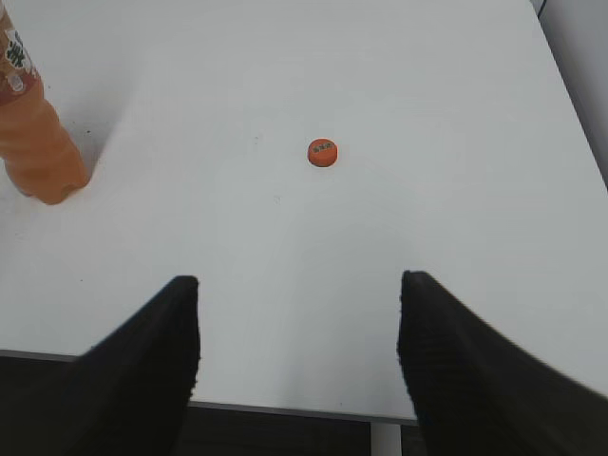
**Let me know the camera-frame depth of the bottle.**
The bottle has a depth from the camera of 38.9 cm.

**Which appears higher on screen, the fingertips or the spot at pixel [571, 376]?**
The fingertips are higher in the image.

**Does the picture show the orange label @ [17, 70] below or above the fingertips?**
The orange label @ [17, 70] appears above the fingertips in the picture.

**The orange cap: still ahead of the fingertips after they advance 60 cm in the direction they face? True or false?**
False.

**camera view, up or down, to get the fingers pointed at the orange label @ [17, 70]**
In this camera frame, the fingers aim at the orange label @ [17, 70] once they move up.

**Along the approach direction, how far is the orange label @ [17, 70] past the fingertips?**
Counting only the direction the gripper points, the orange label @ [17, 70] is ahead of the jaw tips by 25.2 cm.

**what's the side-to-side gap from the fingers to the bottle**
The side offset from the fingertips to the bottle works out to 20.9 cm left.

